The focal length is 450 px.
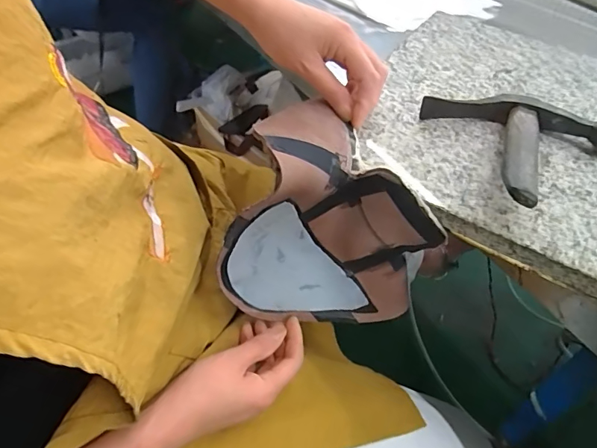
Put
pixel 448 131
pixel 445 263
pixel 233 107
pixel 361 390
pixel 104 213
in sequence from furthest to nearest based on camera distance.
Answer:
pixel 233 107 > pixel 445 263 > pixel 361 390 > pixel 448 131 > pixel 104 213

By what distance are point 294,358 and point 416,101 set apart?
25.0 cm

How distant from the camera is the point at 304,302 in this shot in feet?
1.33

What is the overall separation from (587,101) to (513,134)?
14.0 centimetres

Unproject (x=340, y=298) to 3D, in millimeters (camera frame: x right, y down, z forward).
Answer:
(38, 67, 405)

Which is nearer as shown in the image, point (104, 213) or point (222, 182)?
point (104, 213)

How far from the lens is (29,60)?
0.20 meters

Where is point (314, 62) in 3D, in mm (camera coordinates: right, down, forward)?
(13, -126, 352)

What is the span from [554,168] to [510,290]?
0.77 metres

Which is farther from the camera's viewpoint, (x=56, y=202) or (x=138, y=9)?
(x=138, y=9)

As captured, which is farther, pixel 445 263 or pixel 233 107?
pixel 233 107

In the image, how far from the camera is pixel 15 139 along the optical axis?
0.19 metres

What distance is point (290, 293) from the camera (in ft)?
1.31

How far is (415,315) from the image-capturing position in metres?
1.12

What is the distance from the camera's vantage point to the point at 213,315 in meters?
0.41

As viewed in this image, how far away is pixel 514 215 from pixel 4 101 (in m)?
0.30

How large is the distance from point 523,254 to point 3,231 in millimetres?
291

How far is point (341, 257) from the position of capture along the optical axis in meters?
0.38

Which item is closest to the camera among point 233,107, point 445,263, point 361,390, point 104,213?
point 104,213

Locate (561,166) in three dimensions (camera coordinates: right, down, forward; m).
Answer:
(0.210, -0.046, 0.347)

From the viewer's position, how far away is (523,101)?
1.229ft

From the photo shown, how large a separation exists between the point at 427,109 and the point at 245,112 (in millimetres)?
920

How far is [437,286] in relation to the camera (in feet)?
3.72
